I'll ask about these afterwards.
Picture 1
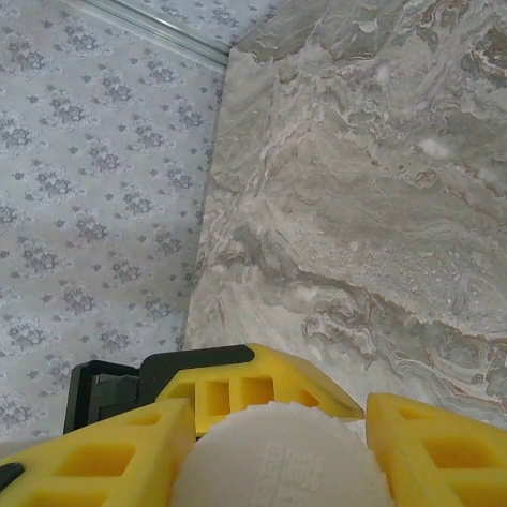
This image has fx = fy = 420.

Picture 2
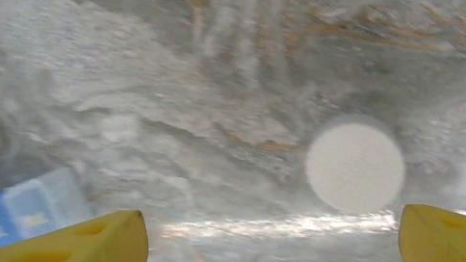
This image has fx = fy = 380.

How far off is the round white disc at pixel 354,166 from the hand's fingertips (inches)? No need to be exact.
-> 3 inches
